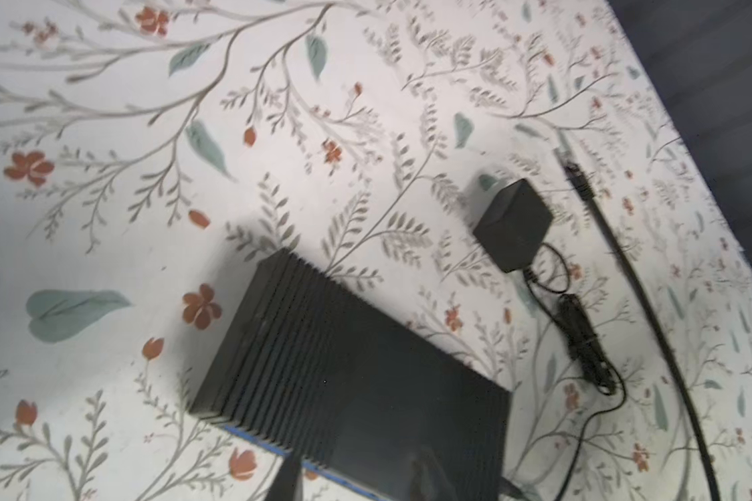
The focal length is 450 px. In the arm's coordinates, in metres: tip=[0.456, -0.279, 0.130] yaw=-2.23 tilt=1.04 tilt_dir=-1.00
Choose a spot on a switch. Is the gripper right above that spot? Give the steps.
Switch: pixel (360, 367)
Where the gripper would land: (218, 478)
Offset right in the image ≈ 0.048 m
Offset up in the image ≈ 0.039 m
Image right, in the arm's axes = (cos(yaw), sin(yaw)) = (cos(-2.23), sin(-2.23)) = (-0.612, -0.790)
Image up, in the arm's axes = (-sin(yaw), cos(yaw)) = (0.790, -0.612)
Move = offset right · image right + offset up · image up = 0.048 · (-0.612, -0.790) + 0.039 · (0.790, -0.612) = (0.001, -0.062) m
Target = tip + move = (0.456, -0.279) + (0.001, -0.062) = (0.457, -0.341) m
Distance to move = √(0.001² + (-0.062)²) = 0.062 m
Lined up (within 0.02 m)? 0.062 ≥ 0.02, so no
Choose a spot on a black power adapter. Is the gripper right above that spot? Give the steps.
Black power adapter: pixel (514, 225)
Where the gripper would land: (218, 478)
Offset right in the image ≈ 0.159 m
Offset up in the image ≈ 0.128 m
Image right, in the arm's axes = (cos(yaw), sin(yaw)) = (cos(-2.23), sin(-2.23)) = (-0.612, -0.790)
Image up, in the arm's axes = (-sin(yaw), cos(yaw)) = (0.790, -0.612)
Move = offset right · image right + offset up · image up = 0.159 · (-0.612, -0.790) + 0.128 · (0.790, -0.612) = (0.004, -0.204) m
Target = tip + move = (0.456, -0.279) + (0.004, -0.204) = (0.460, -0.483) m
Distance to move = √(0.004² + (-0.204)²) = 0.204 m
Lined up (within 0.02 m)? 0.204 ≥ 0.02, so no
